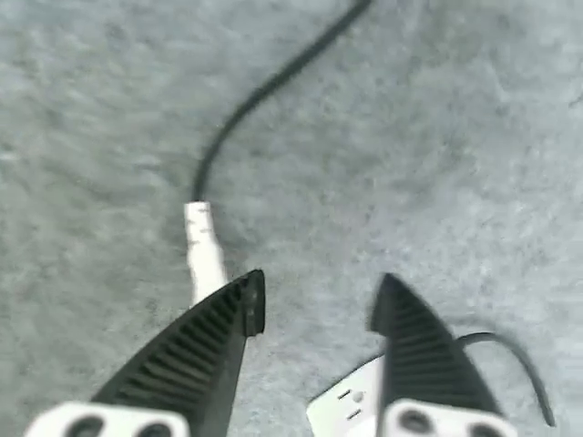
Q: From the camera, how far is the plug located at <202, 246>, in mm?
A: Around 158 millimeters.
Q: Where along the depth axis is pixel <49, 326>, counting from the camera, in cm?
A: Depth: 15.7 centimeters.
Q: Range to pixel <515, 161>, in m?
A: Roughly 0.180 meters from the viewpoint.
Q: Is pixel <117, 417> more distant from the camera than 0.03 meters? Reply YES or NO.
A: YES
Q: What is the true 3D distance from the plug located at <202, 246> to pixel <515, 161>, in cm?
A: About 13.8 centimeters.
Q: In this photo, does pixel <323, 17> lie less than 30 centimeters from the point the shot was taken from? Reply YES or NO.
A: YES
